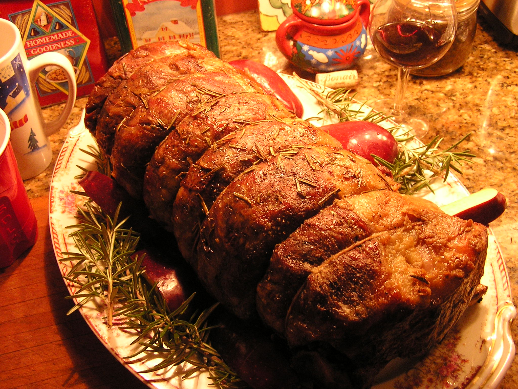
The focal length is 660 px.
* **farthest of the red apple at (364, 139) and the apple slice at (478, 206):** the red apple
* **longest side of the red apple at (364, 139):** 0.074 meters
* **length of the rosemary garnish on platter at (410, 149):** 0.192 meters
